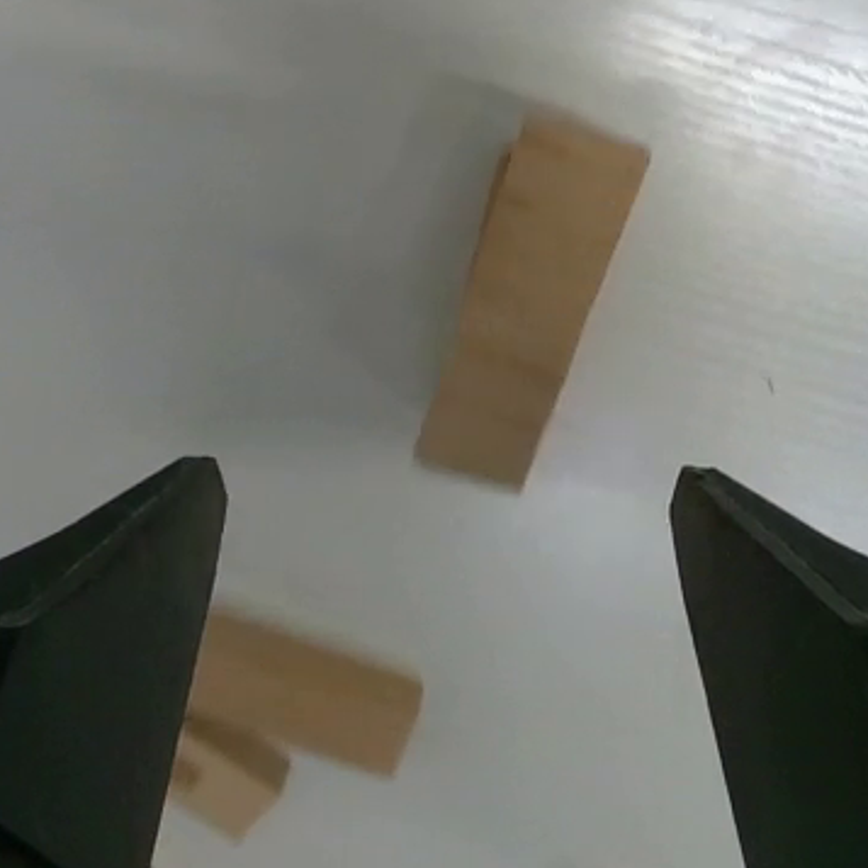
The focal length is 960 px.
### The upright wood block tower @ (x=533, y=302) width? Answer in a sentence.
The physical width of the upright wood block tower @ (x=533, y=302) comes out to 0.024 m.

### So how long's the upright wood block tower @ (x=533, y=302)? Answer in a sentence.
A ruler laid along the upright wood block tower @ (x=533, y=302) would read about 0.076 m.

